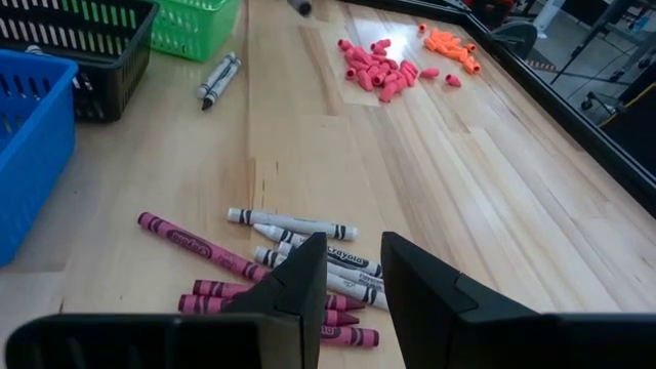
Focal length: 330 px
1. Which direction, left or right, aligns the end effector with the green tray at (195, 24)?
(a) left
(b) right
a
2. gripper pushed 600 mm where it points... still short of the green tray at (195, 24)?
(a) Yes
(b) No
b
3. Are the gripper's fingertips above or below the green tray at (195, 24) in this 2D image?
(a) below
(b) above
a
